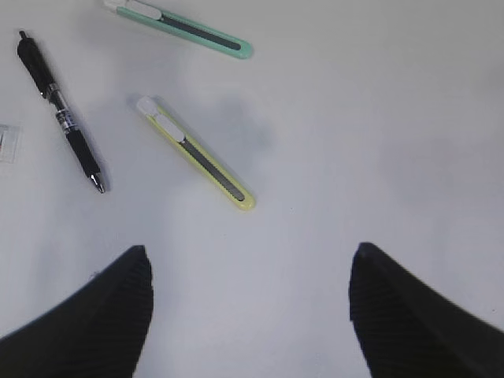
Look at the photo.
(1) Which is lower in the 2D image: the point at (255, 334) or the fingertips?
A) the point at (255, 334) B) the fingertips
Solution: A
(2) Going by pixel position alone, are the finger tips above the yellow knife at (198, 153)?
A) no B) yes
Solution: A
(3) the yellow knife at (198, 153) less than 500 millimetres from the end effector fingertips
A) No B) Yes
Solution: B
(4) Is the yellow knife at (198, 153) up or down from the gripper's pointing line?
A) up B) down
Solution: B
